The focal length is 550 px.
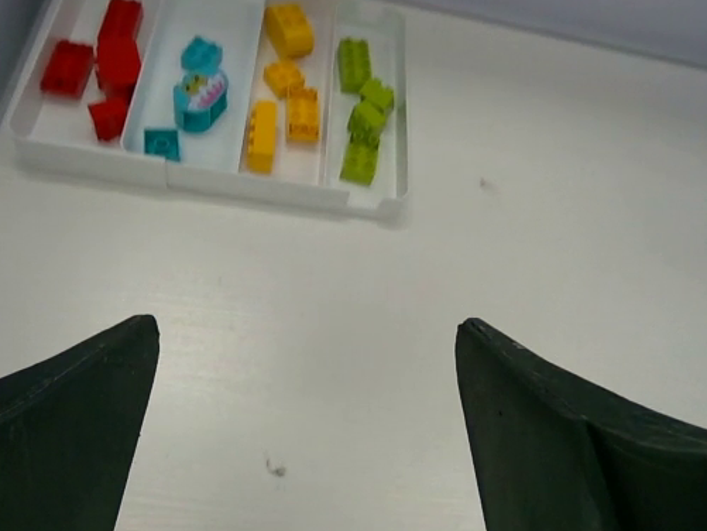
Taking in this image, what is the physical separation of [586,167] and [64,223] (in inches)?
21.42

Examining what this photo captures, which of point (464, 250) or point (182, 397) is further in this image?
point (464, 250)

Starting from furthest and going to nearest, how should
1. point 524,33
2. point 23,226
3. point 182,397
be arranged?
1. point 524,33
2. point 23,226
3. point 182,397

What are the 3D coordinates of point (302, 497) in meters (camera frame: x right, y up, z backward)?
(-0.038, -0.174, -0.411)

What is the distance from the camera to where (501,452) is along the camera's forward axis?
11.1cm

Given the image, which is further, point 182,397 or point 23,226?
point 23,226

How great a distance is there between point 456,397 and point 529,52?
1.504 feet

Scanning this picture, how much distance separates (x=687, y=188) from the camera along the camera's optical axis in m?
0.655

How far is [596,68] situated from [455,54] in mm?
193

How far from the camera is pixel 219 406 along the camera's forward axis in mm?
426

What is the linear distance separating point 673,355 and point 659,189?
0.661 ft

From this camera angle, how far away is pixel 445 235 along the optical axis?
54.6 cm

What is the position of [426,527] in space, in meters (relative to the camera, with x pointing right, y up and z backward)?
(0.056, -0.200, -0.424)

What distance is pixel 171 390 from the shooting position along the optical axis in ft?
1.385

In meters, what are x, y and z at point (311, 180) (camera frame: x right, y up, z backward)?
(-0.041, 0.082, -0.533)

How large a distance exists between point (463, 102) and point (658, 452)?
615mm

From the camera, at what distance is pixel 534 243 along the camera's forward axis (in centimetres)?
56.7

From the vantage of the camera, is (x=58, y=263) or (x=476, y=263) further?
(x=476, y=263)

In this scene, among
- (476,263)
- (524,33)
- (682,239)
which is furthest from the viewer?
(524,33)

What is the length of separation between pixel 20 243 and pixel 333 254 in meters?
0.268

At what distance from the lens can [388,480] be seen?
0.431m

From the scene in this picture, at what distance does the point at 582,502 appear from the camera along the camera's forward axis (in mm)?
77

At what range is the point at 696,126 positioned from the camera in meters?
0.709
